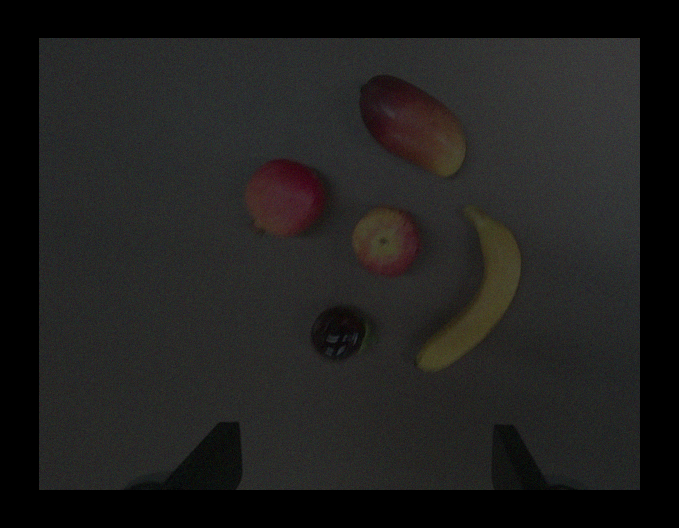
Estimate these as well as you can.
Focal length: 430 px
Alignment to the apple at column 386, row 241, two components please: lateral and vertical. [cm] Right by 0.4 centimetres; up by 8.1 centimetres.
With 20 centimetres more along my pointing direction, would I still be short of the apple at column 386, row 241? Yes.
